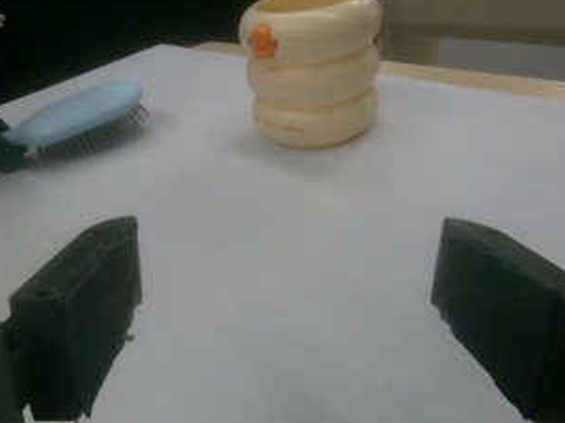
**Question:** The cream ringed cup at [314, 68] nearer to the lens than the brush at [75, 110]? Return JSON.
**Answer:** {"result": true}

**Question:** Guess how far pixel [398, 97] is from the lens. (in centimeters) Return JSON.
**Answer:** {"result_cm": 38.1}

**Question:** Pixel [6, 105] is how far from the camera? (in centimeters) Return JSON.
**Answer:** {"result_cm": 49.0}

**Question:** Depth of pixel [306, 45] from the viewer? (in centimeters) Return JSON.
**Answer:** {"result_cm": 27.2}

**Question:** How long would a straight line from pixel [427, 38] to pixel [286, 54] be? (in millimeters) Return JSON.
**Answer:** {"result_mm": 1643}

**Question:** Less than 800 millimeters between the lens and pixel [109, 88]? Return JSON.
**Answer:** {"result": true}

